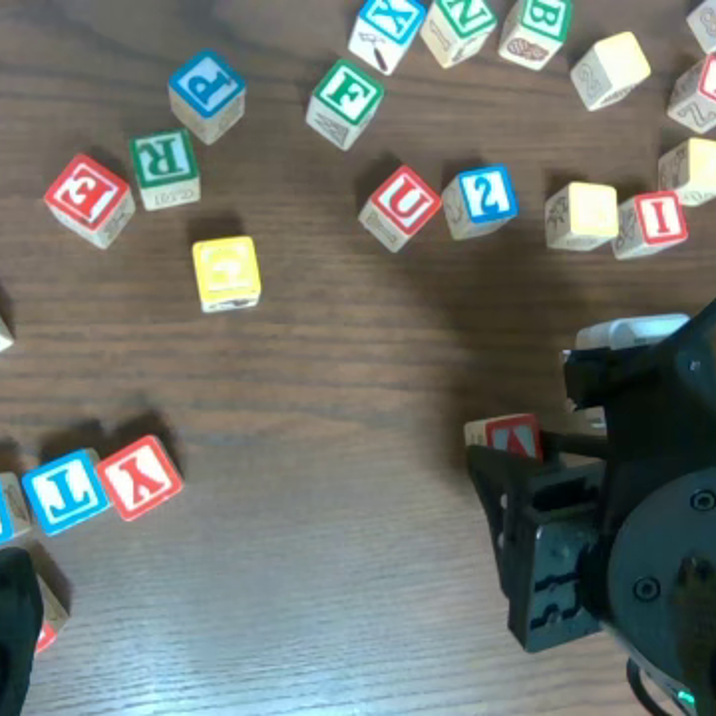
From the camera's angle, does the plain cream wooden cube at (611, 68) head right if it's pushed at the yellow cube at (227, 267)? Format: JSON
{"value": "no"}
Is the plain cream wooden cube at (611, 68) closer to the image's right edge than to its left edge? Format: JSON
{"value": "yes"}
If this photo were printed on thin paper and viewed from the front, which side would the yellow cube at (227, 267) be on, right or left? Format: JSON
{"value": "left"}
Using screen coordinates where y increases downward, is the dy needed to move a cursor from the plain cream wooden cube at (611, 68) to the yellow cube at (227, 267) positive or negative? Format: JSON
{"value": "positive"}
